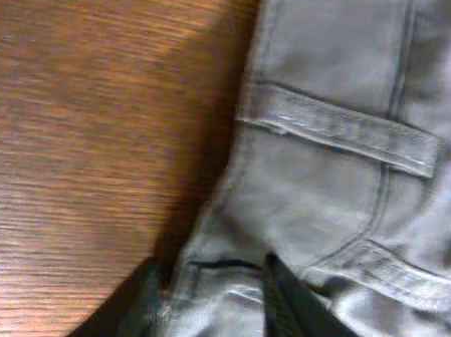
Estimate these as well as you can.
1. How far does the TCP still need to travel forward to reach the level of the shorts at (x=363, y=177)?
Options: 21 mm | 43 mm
21 mm
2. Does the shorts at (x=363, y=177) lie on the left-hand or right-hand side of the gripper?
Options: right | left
right
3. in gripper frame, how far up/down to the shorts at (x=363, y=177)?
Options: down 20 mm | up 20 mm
up 20 mm
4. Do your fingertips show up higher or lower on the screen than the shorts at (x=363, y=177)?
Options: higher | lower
lower
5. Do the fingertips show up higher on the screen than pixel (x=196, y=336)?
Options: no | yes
yes
